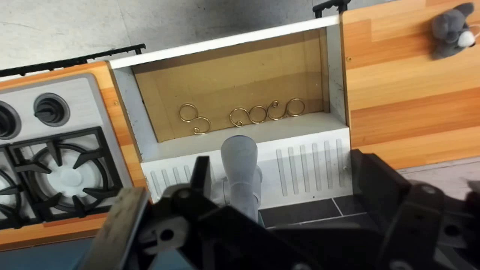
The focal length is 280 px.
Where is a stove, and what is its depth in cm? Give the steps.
Pixel: (64, 173)
Edge pixels: (43, 82), (68, 217)
Size in pixels = √((68 − 43)² + (217 − 82)²) = 137 px
True size ≈ 23.0 cm
Distance = focal length × true size ÷ size in pixels = 280 × 23.0 ÷ 137 = 47.0 cm
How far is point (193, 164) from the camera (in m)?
0.469
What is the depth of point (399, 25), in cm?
36.6
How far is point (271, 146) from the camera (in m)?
0.427
